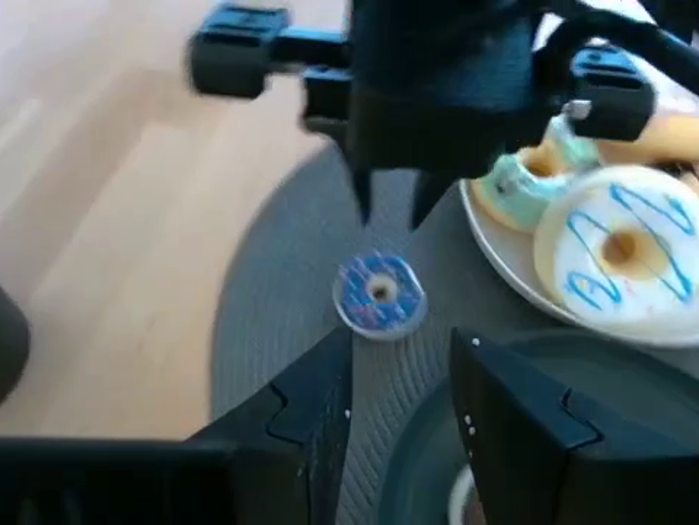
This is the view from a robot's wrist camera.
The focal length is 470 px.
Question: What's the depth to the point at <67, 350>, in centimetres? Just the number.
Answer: 25.1

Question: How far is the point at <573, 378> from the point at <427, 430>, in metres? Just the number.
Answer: 0.082

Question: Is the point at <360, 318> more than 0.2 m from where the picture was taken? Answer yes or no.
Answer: Yes

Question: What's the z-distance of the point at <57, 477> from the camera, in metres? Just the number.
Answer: 0.035

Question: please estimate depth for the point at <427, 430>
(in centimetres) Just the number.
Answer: 22.0

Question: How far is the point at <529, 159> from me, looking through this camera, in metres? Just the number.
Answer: 0.293

